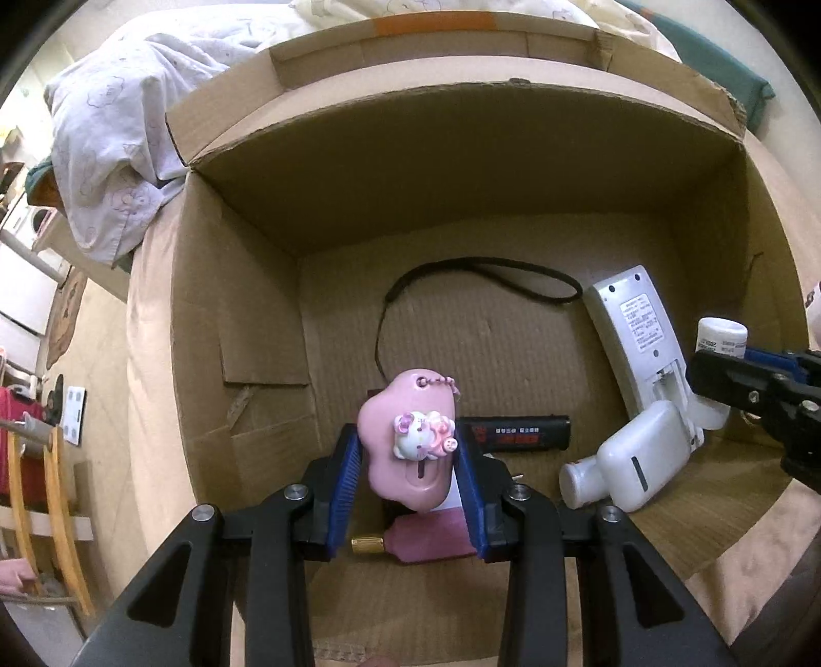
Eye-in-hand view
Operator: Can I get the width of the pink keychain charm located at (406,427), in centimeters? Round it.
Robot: Roughly 3 cm.
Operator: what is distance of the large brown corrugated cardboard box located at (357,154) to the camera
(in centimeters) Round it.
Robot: Depth: 10 cm.
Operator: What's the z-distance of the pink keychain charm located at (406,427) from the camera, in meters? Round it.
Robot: 0.10 m or so.
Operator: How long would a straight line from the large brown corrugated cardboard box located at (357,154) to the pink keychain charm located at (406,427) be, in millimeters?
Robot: Roughly 102 mm in a straight line.
